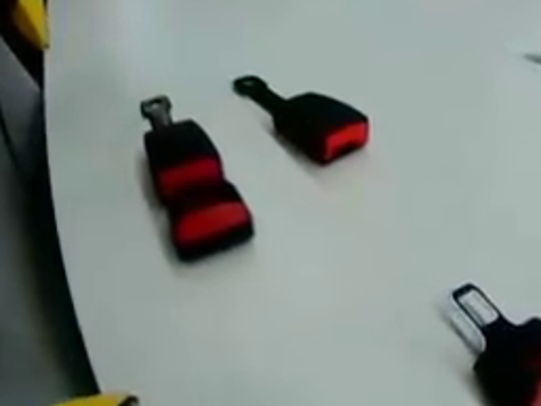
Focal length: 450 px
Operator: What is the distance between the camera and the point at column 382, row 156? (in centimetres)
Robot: 35.1 centimetres.
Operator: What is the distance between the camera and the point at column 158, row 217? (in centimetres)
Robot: 30.6 centimetres.
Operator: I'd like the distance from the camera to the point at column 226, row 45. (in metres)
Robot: 0.518 metres.
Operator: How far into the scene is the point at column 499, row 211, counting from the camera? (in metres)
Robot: 0.301 metres.
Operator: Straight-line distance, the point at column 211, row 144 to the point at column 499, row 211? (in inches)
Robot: 8.6 inches.
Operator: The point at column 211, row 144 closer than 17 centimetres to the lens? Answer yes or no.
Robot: No.
